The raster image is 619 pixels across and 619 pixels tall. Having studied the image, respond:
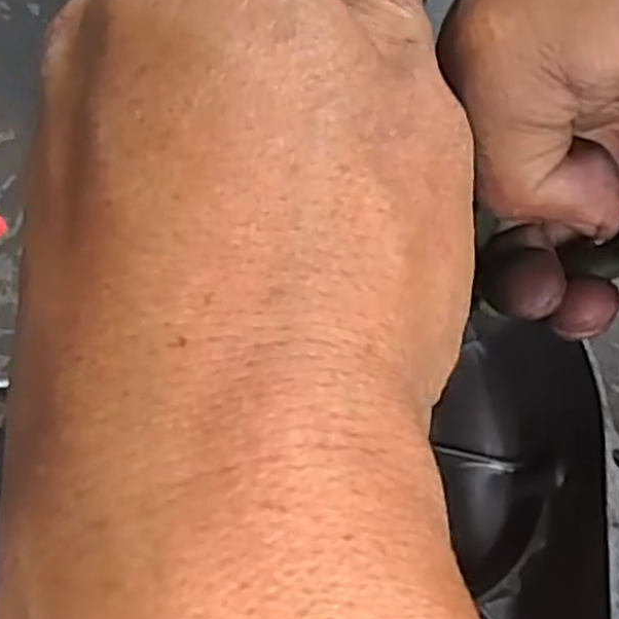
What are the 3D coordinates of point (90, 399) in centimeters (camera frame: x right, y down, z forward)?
(-2.4, 1.0, 9.0)

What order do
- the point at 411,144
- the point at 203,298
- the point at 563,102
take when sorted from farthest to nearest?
the point at 563,102, the point at 411,144, the point at 203,298

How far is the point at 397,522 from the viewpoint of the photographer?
0.083 meters

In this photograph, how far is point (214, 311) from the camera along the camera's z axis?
0.298ft

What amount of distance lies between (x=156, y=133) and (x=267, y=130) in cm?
1.4

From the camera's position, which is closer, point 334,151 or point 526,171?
point 334,151

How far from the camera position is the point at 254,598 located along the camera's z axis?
77mm

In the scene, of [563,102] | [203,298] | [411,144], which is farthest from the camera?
[563,102]

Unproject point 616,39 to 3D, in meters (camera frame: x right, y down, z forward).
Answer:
(0.059, -0.052, 0.160)

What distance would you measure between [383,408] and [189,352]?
0.072 ft

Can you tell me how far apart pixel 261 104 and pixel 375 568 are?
57 millimetres

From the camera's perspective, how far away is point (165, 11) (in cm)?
11.1

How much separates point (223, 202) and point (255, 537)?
0.040 metres

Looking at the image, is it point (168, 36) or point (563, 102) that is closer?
point (168, 36)

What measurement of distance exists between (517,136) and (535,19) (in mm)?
24

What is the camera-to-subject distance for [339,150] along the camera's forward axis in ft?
0.339

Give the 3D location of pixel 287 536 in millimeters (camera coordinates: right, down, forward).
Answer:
(-2, 22, 79)

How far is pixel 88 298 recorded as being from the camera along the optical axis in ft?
0.318

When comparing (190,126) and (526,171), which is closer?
(190,126)

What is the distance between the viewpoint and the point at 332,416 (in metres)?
0.085

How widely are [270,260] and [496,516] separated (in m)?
0.227

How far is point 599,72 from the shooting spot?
0.163 meters

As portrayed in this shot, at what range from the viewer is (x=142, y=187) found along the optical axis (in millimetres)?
100
